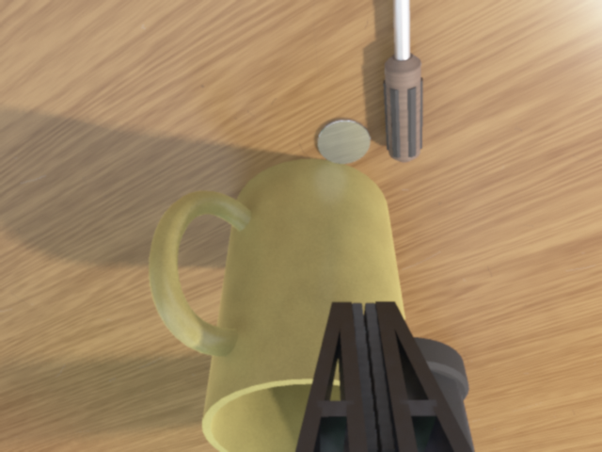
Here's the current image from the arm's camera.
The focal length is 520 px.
The camera's distance to the mug at 276,291 comes out to 0.185 m.
From the lens, the coin at 343,140 is about 0.226 m away.
As the crow flies, the coin at 343,140 to the mug at 276,291 is 0.078 m.
